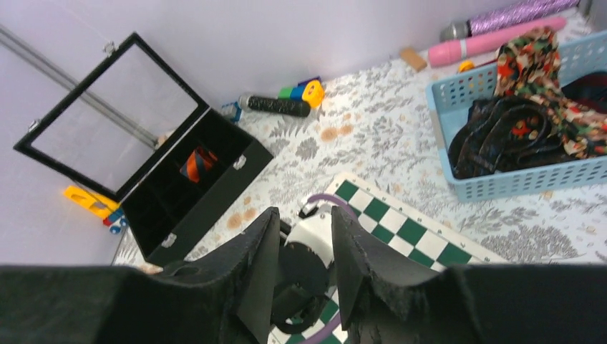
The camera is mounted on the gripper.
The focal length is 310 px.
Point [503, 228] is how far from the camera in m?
roughly 0.450 m

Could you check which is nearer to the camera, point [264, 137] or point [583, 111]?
point [583, 111]

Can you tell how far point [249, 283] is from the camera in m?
roughly 0.077 m

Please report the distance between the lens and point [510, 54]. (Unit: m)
roughly 0.450 m

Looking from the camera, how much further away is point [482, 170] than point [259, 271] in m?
roughly 0.361 m

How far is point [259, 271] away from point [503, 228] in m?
roughly 0.472 m

